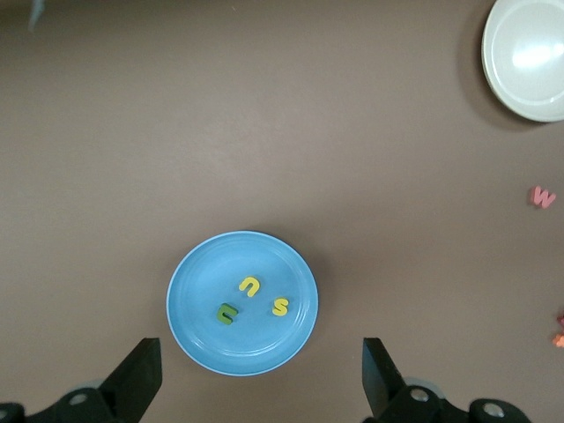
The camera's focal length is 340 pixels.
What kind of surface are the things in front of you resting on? They're on a plain, flat, brownish-beige surface.
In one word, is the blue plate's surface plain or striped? Plain
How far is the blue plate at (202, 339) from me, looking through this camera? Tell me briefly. Roughly 46.2 centimeters.
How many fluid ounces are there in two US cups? Two US cups hold 16 US fluid ounces.
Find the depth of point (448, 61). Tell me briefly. Somewhere near 46.4 centimeters.
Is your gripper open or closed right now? It's open
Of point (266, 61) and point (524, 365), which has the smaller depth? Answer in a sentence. The nearer one is point (266, 61).
